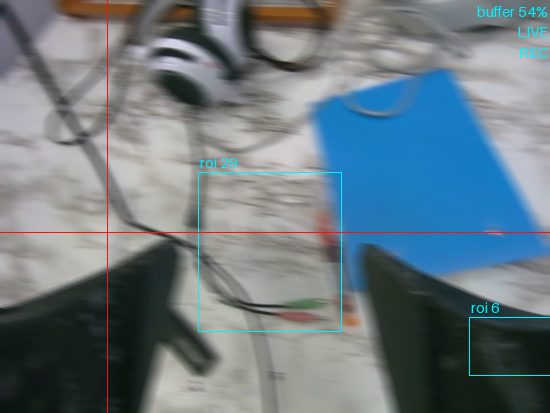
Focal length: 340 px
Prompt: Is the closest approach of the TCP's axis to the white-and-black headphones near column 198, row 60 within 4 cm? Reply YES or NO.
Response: NO

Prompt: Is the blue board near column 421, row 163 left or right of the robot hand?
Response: Right

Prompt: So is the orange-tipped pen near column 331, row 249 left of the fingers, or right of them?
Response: Right

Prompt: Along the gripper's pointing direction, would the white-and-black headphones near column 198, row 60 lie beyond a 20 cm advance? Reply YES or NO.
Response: YES

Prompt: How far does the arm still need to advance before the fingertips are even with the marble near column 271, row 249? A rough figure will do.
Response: 11 cm

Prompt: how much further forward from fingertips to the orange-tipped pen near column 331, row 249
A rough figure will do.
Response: 10 cm

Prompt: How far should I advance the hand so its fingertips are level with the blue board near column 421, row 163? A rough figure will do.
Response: 17 cm

